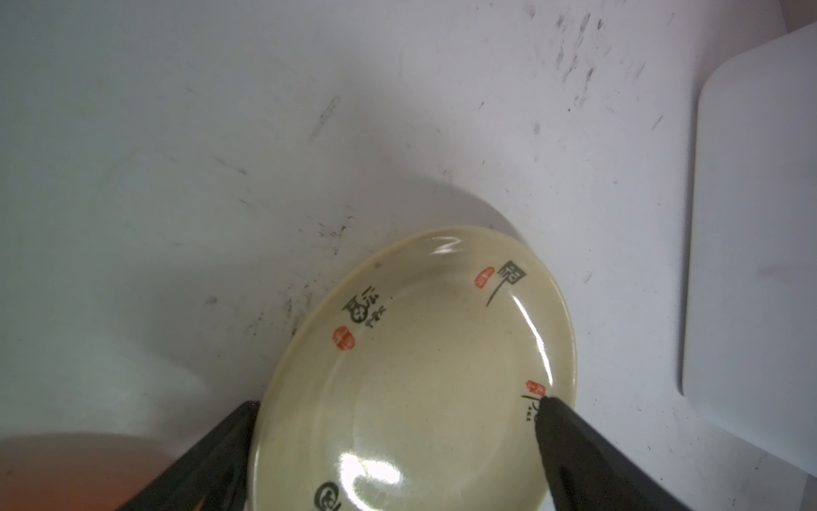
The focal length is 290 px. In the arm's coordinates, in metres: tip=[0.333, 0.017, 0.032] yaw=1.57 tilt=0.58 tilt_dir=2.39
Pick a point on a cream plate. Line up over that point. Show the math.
Cream plate: pixel (411, 367)
Spot straight below the gripper: (379, 388)
Error right in the image ≈ 0.014 m
Error up in the image ≈ 0.005 m
Image right, in the arm's axes = (cos(yaw), sin(yaw)) = (cos(1.57), sin(1.57)) = (0.001, 1.000)
Image up, in the arm's axes = (-sin(yaw), cos(yaw)) = (-1.000, 0.001)
Move = error right × image right + error up × image up = 0.014 × (0.001, 1.000) + 0.005 × (-1.000, 0.001) = (-0.005, 0.014) m
New position = tip + move = (0.333, 0.017) + (-0.005, 0.014) = (0.328, 0.031) m
Distance to move = √((-0.005)² + 0.014²) = 0.015 m
Lined up before moving (within 0.02 m)? 0.015 < 0.02, so yes
